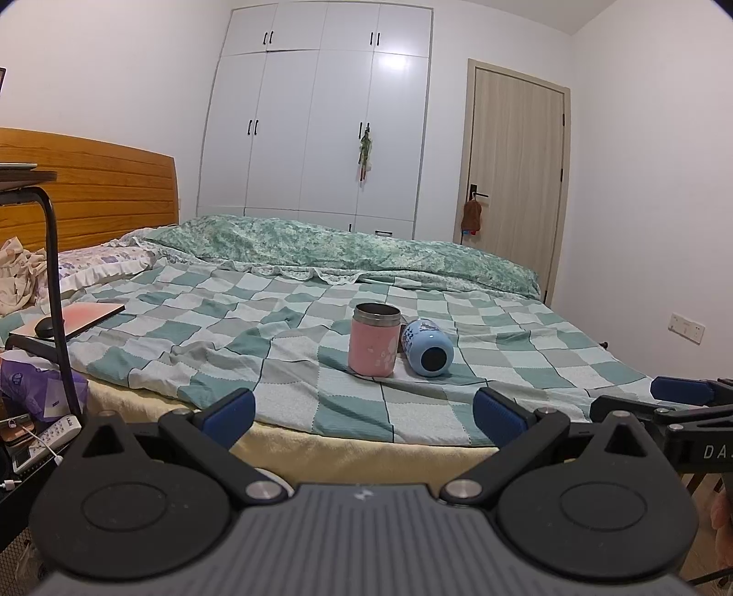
how far is the green duvet at [348, 247] from the spot at [159, 48] in real life
Measure in feet. Digits only.
6
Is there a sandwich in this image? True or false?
False.
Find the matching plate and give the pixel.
Not in view.
Do you see a pink cup anywhere? True or false?
True.
Give the pixel coordinates of the blue cup.
[427, 348]
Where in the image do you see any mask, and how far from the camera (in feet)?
No mask in this image.
